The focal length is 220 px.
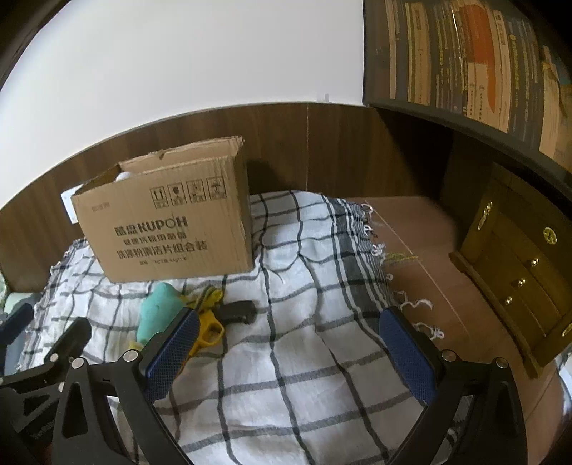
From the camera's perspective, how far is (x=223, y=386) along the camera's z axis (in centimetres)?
16.3

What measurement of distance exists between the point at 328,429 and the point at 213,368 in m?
0.116

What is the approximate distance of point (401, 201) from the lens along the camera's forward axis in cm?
48.2

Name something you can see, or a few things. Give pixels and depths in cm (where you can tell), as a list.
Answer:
- small wooden drawer chest [518, 274]
- brown tabletop [422, 249]: 33.7 cm

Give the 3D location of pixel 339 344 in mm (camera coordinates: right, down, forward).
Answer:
(50, 99, 201)

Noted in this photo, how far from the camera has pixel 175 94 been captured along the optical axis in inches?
12.16

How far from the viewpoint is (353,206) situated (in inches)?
15.78

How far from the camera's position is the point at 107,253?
0.734ft

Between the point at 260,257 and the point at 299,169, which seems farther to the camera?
the point at 299,169

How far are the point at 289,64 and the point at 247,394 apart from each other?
1.666 ft

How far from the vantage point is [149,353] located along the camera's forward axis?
0.211ft

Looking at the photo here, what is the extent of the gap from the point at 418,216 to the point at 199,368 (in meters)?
0.483

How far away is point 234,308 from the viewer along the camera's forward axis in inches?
8.84

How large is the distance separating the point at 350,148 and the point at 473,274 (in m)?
0.332

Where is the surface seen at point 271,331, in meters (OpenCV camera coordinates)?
(-0.017, 0.085, 0.208)

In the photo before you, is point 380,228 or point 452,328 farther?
point 380,228

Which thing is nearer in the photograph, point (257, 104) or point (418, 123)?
point (257, 104)

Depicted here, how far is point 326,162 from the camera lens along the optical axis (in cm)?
41.8
